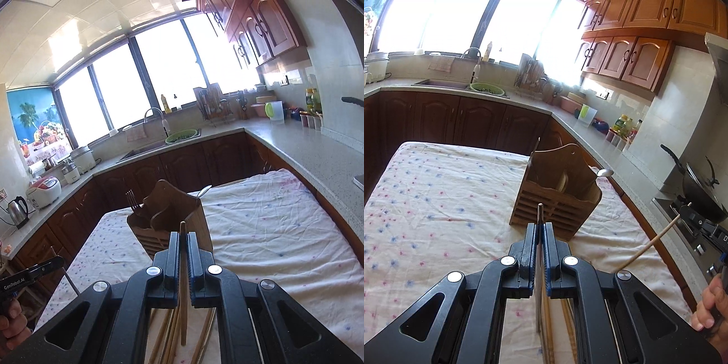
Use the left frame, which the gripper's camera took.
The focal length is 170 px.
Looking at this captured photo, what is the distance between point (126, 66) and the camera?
1.721 metres

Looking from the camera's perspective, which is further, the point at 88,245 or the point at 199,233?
the point at 88,245

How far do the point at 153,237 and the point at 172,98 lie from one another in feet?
5.760

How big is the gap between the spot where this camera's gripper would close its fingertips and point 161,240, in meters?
0.207

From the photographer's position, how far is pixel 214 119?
1587 millimetres

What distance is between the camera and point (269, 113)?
1.013 metres

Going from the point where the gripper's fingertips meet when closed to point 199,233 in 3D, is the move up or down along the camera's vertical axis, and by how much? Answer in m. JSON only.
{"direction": "down", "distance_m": 0.049}

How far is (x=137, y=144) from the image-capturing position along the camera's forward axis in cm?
191.6

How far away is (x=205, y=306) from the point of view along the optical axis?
64 millimetres

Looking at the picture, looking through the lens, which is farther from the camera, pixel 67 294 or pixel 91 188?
pixel 91 188

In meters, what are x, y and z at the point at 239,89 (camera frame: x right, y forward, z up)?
(0.640, 1.643, 1.035)

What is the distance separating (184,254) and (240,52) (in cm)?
177.4

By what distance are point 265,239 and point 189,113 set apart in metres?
1.623

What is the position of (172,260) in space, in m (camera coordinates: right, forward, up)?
(-0.005, 0.087, -0.043)

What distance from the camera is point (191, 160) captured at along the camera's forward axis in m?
1.381

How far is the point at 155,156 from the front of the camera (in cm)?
140.0

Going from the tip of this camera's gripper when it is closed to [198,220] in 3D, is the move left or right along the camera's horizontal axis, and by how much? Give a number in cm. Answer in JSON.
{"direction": "right", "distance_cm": 3.0}

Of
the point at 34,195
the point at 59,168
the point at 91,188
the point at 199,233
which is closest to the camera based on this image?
the point at 199,233

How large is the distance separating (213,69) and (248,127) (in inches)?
40.71

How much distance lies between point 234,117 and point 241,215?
1.382 m

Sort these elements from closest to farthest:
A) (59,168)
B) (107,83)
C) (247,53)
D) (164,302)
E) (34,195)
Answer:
(164,302), (34,195), (247,53), (59,168), (107,83)

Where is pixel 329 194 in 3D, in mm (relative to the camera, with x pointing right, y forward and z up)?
(363, 308, -24)

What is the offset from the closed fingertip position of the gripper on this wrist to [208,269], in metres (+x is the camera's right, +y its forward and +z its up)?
(0.013, -0.051, 0.002)

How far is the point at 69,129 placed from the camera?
206.2 cm

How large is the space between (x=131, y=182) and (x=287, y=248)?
141.4cm

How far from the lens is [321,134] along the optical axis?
25.27 inches

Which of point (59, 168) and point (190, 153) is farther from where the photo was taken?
point (59, 168)
